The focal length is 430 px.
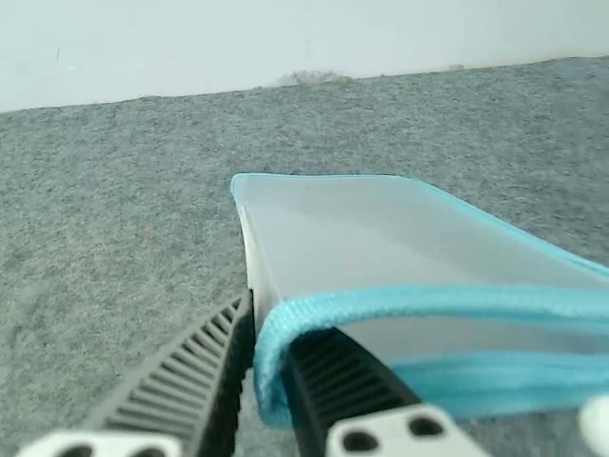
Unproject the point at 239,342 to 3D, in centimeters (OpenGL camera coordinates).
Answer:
(-1.7, -2.9, -11.1)

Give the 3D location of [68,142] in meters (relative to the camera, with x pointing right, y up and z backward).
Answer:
(-0.180, 0.068, -0.331)

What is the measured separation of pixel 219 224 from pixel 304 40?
0.19 metres

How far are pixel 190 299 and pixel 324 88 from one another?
0.22 m

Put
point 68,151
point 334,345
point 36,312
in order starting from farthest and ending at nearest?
point 68,151 → point 36,312 → point 334,345

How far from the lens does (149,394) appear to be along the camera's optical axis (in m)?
0.09

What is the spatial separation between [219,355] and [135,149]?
0.851ft

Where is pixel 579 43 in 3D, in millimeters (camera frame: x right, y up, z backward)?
(236, 160, -367)

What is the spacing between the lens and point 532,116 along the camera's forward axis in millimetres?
313

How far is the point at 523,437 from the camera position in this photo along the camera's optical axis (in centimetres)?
17.9

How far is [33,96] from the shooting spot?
37.8 centimetres

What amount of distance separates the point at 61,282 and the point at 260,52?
0.24m

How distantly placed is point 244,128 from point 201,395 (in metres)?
0.27

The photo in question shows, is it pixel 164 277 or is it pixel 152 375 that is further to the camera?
pixel 164 277

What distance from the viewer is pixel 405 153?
298mm

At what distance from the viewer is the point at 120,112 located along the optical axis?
35.8 centimetres

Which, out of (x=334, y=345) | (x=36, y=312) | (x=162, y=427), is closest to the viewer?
(x=162, y=427)

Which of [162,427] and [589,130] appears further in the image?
[589,130]

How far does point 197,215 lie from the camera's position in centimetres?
27.0

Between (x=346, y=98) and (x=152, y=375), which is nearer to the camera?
(x=152, y=375)

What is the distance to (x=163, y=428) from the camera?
7.8 centimetres

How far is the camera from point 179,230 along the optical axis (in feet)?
0.86

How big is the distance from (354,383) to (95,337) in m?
0.17
